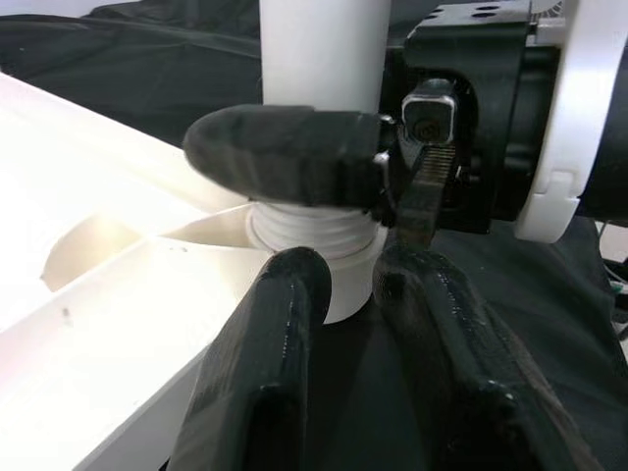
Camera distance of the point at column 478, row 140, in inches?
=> 3.8in
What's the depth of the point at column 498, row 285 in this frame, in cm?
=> 17.0cm
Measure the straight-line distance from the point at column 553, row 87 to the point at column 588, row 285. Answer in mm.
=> 118mm
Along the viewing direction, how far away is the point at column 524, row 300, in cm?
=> 16.5cm
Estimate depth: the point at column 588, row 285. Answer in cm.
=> 17.2cm
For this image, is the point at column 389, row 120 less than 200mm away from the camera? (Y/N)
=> Y
